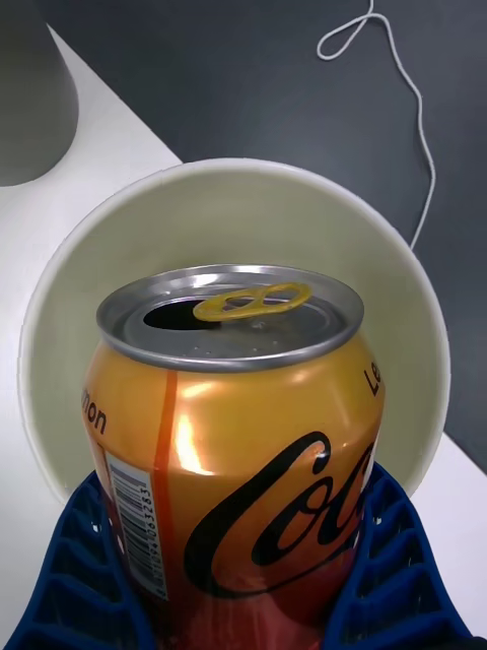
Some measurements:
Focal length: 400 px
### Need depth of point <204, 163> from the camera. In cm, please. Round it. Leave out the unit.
18

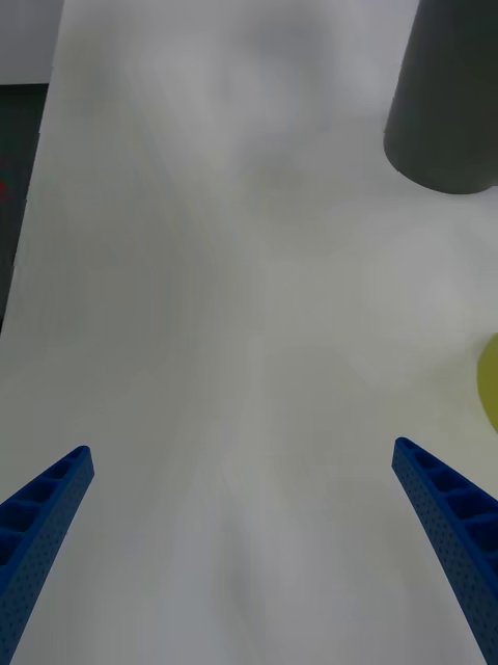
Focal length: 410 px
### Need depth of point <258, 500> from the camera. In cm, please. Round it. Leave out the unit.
32

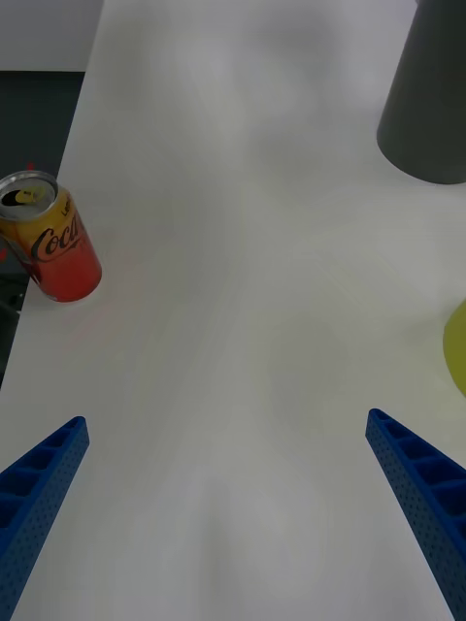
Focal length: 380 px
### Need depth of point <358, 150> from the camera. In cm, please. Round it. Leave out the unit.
55

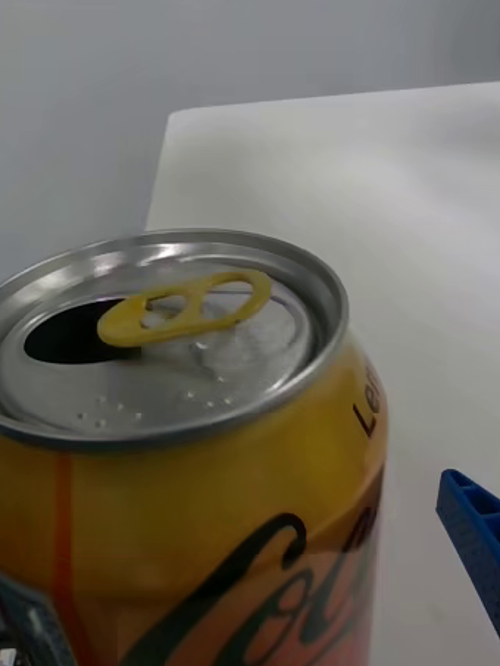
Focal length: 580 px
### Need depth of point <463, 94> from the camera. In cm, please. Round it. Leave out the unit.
80

